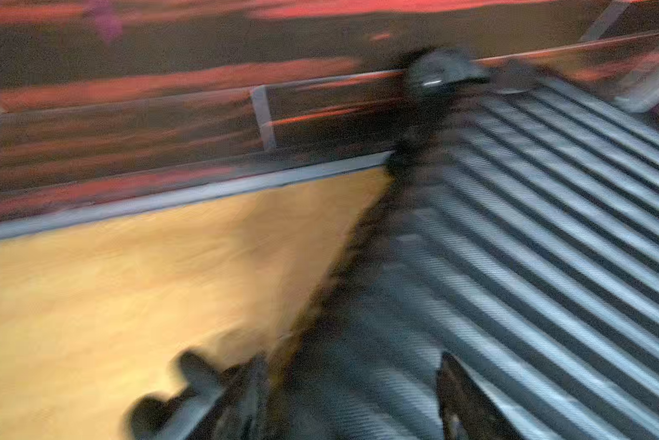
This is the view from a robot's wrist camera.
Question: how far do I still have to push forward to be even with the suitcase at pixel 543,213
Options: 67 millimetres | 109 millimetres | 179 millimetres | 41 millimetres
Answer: 109 millimetres

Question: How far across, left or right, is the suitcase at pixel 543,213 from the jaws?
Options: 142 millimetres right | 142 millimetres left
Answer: 142 millimetres right

